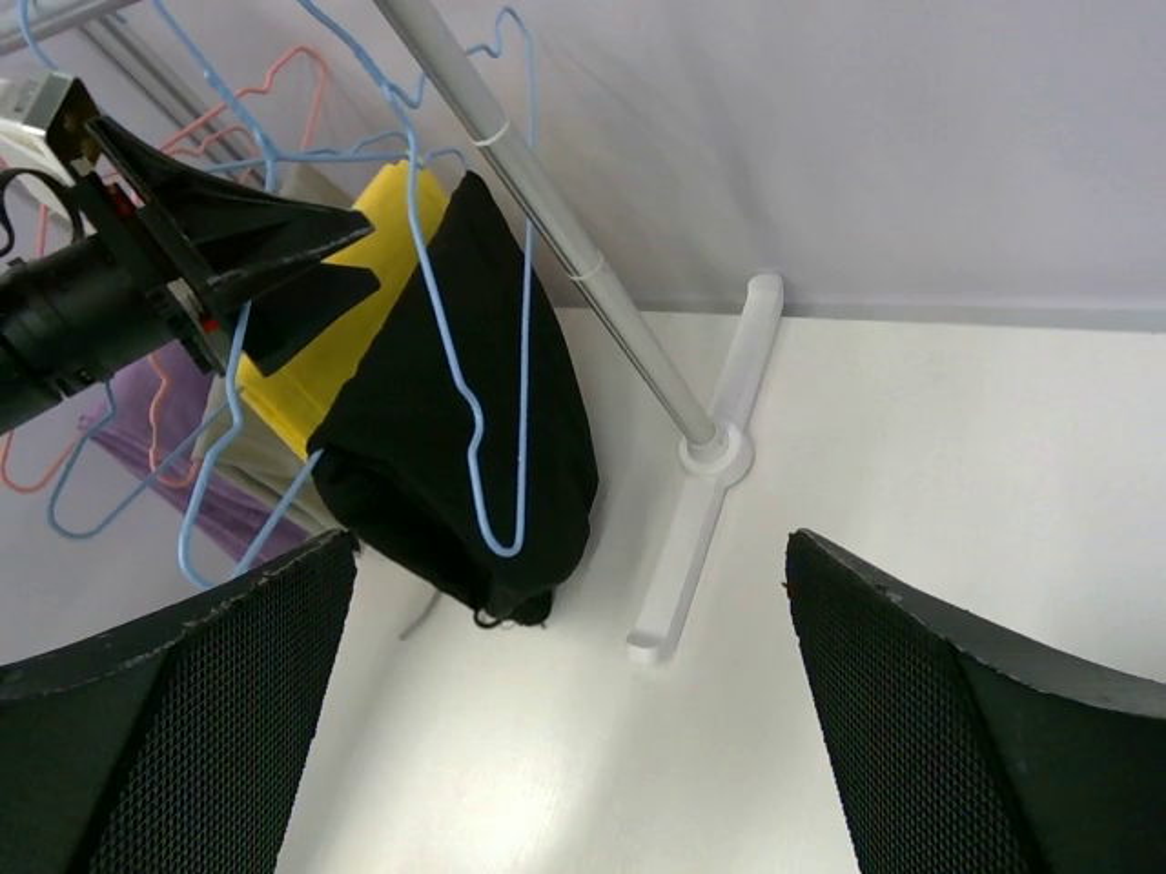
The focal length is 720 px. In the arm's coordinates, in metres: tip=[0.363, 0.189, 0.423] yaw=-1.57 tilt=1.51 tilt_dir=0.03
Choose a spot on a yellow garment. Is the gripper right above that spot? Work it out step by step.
Yellow garment: at (294, 399)
Going straight down, the gripper lands at: (829, 817)
Error right in the picture: about -0.284 m
Error up in the picture: about 0.246 m
Picture right, in the arm's axes = (cos(yaw), sin(yaw)) = (cos(-1.57), sin(-1.57)) = (0.001, -1.000)
Picture up, in the arm's axes = (-sin(yaw), cos(yaw)) = (1.000, 0.001)
Move = error right * picture right + error up * picture up = -0.284 * (0.001, -1.000) + 0.246 * (1.000, 0.001) = (0.246, 0.284) m
Target = tip + move = (0.363, 0.189) + (0.246, 0.284) = (0.609, 0.473) m
Length of the move = sqrt(0.246^2 + 0.284^2) = 0.376 m
Lined up (within 0.02 m)? 0.376 >= 0.02, so no
